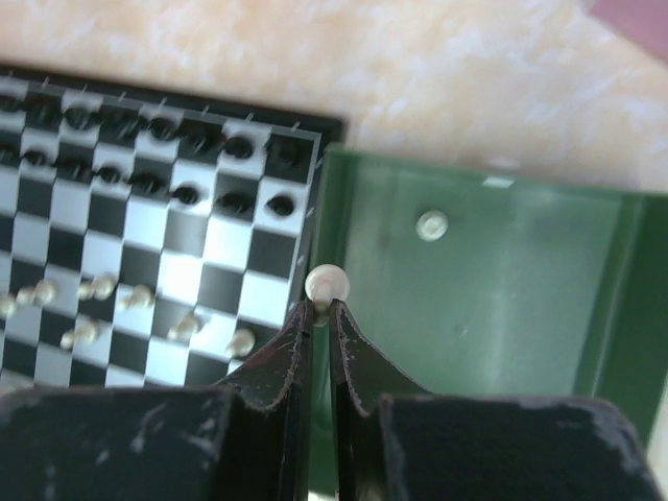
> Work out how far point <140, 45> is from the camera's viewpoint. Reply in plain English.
About 291 mm from the camera.
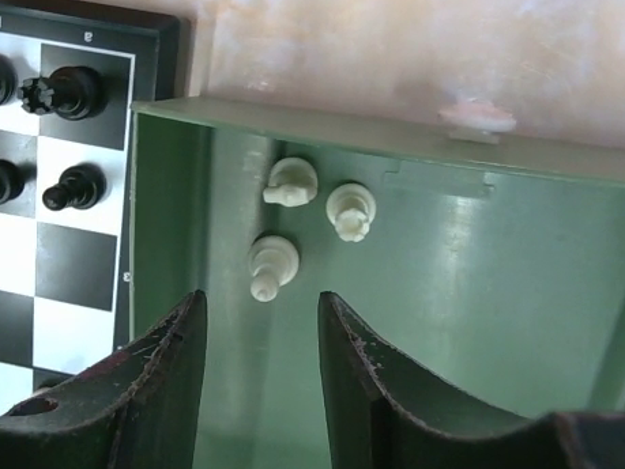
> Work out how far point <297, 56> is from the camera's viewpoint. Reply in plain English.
About 185 mm from the camera.
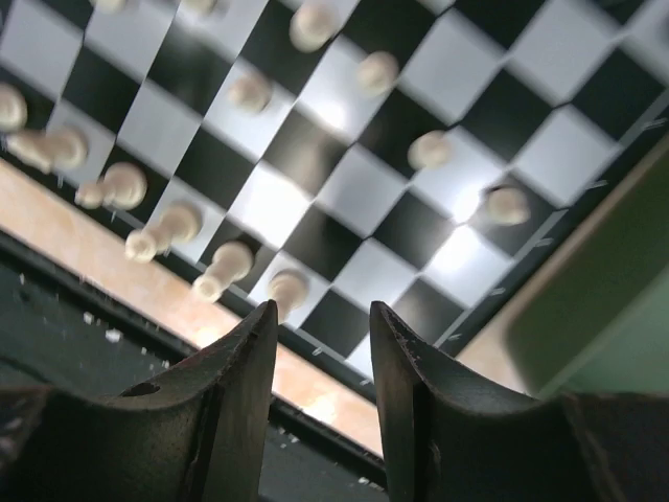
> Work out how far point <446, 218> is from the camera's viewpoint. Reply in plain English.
About 193 mm from the camera.
